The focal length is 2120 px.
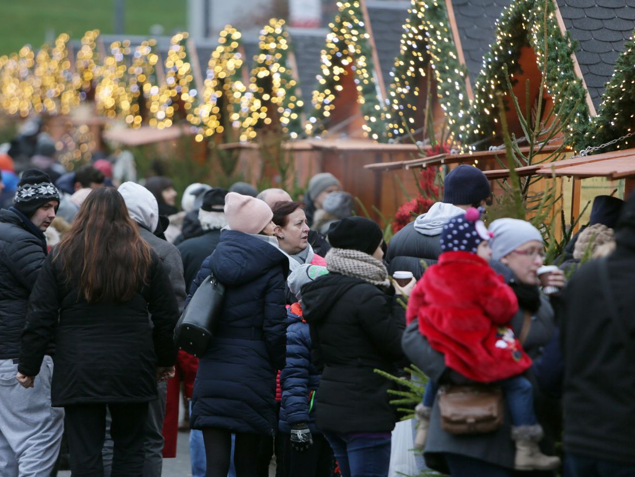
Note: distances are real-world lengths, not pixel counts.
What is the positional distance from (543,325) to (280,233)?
5198 millimetres

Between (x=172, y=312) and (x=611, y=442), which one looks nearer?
(x=611, y=442)

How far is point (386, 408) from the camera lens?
10.6 m

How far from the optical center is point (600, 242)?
1024cm

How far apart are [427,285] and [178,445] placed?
9.88 meters

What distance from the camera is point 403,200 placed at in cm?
2631

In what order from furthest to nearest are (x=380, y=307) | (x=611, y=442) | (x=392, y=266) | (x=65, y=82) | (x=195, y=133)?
1. (x=65, y=82)
2. (x=195, y=133)
3. (x=392, y=266)
4. (x=380, y=307)
5. (x=611, y=442)

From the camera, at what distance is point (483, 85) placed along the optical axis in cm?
1889

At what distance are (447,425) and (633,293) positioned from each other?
136cm

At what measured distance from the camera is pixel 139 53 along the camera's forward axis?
52.6 meters

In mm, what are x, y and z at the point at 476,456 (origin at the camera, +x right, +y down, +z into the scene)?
(632, 868, 8454)

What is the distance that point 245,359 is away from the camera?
11726mm

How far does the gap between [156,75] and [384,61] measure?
2414 cm

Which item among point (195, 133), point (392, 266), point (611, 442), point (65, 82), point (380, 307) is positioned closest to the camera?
point (611, 442)

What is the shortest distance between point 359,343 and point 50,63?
2389 inches

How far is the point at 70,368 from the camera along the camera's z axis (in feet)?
38.1

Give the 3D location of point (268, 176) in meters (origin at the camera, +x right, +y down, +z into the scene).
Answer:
(-0.68, -0.86, 29.45)

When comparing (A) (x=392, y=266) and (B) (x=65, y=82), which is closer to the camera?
(A) (x=392, y=266)

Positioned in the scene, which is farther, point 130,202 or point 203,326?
point 130,202

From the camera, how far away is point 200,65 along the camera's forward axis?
1845 inches

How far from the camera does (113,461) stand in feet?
39.7

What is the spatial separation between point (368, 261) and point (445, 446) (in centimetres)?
224

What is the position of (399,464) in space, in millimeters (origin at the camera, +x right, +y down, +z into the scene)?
(455, 1258, 11805)
